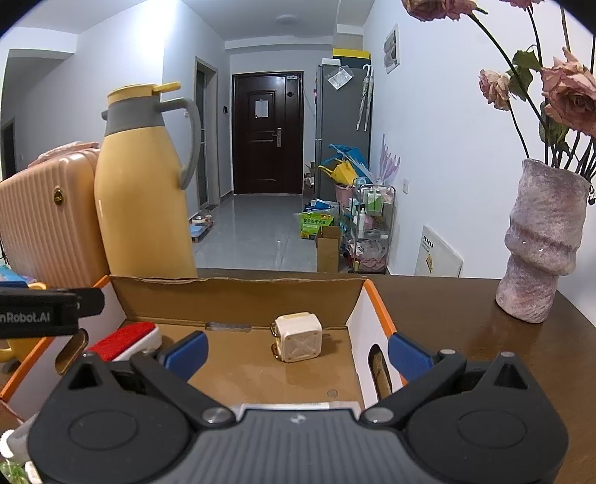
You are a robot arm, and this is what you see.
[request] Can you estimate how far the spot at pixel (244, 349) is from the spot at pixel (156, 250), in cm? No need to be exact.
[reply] That's roughly 18 cm.
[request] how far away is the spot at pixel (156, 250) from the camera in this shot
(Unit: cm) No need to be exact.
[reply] Close to 34 cm.
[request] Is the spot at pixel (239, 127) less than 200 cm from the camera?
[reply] no
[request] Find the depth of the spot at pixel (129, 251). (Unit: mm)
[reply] Roughly 328 mm.
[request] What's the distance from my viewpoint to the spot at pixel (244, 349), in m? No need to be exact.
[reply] About 0.30 m.
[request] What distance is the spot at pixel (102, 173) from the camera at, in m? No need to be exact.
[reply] Close to 0.29 m.
